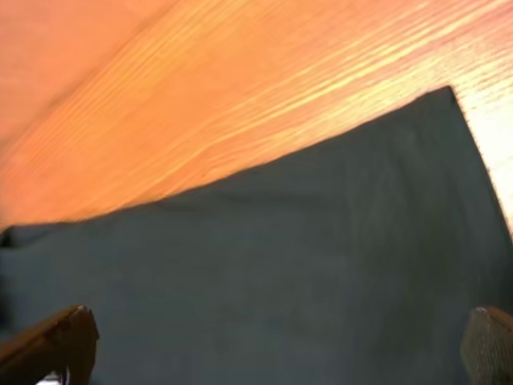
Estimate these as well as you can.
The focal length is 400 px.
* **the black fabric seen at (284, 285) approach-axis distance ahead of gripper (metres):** 0.16
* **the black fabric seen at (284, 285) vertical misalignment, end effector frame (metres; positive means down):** 0.12
